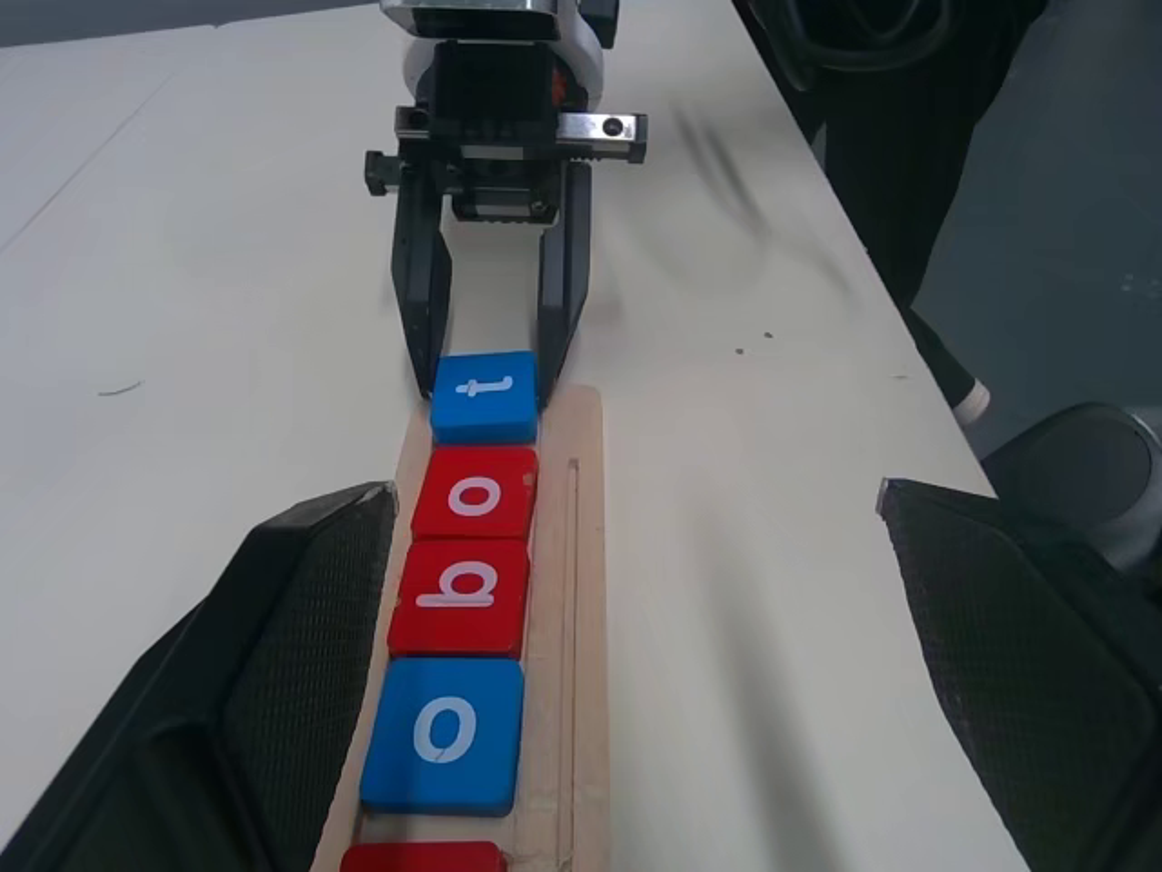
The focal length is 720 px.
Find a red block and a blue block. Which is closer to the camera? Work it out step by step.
Red block: pixel (478, 491), depth ≈ 19.0 cm
Blue block: pixel (445, 740), depth ≈ 14.6 cm
Depths: 14.6 < 19.0
Closer: blue block
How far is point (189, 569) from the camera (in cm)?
19.8
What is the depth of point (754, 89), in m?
0.378
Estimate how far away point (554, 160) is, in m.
0.221
